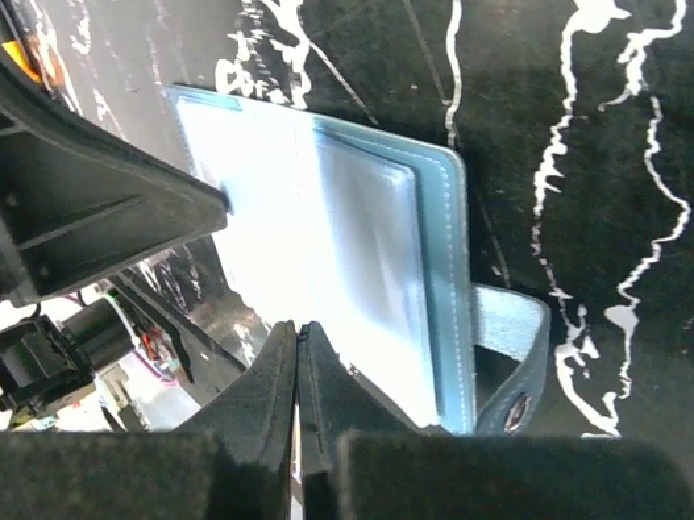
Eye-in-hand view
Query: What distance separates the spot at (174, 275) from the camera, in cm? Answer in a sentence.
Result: Looking through the camera, the spot at (174, 275) is about 39.1 centimetres away.
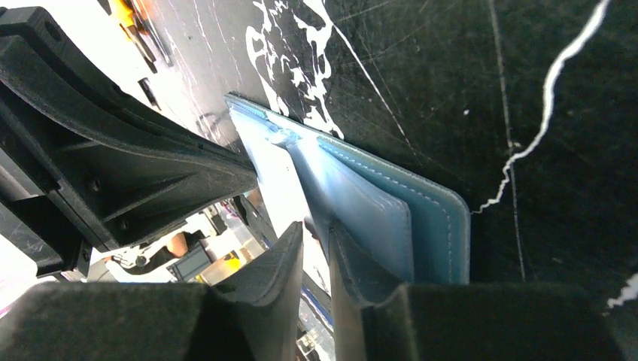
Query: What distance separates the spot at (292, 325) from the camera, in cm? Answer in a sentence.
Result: Looking through the camera, the spot at (292, 325) is about 9.0 centimetres away.
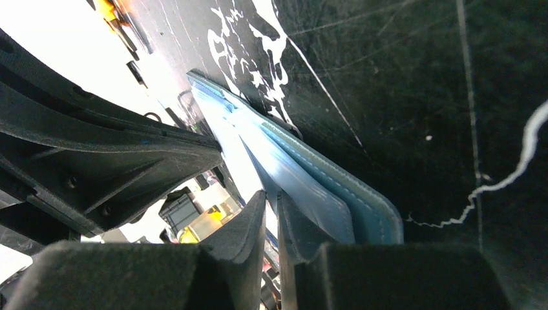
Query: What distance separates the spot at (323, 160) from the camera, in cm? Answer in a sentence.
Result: Looking through the camera, the spot at (323, 160) is about 8.3 centimetres away.
